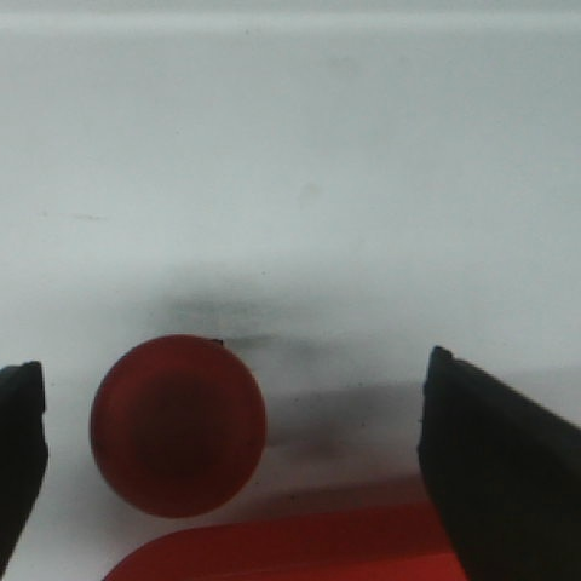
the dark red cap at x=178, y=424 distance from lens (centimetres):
13.1
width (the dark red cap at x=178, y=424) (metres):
0.039
